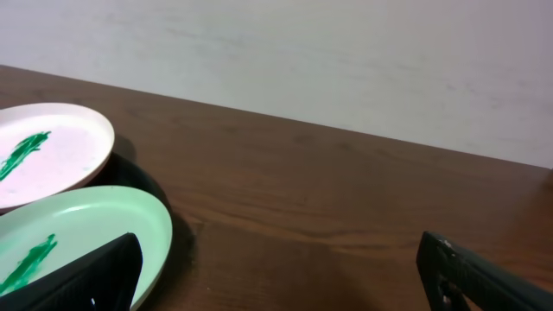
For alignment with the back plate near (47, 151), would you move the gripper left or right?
Left
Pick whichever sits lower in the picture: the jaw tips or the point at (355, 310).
The point at (355, 310)
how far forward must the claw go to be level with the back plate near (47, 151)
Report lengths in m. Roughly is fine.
0.25 m
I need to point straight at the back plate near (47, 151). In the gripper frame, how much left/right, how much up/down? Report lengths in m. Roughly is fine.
Left: 0.29 m / down: 0.07 m
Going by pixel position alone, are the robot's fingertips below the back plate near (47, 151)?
Yes
